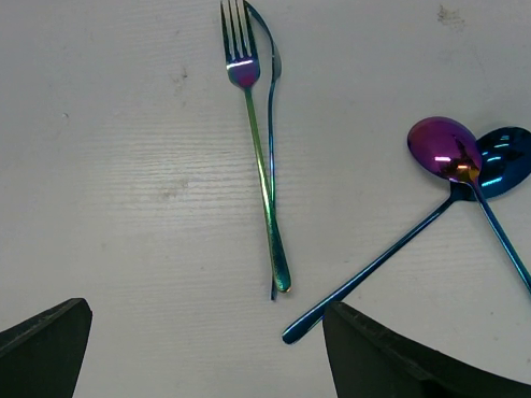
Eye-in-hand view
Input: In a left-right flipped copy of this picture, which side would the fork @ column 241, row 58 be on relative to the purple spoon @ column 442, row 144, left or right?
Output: Right.
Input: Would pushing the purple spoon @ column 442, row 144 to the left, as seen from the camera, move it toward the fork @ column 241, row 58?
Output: Yes.
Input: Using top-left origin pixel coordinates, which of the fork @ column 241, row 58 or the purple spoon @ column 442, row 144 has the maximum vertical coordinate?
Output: The purple spoon.
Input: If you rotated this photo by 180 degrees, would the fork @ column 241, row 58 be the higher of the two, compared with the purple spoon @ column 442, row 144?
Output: No.
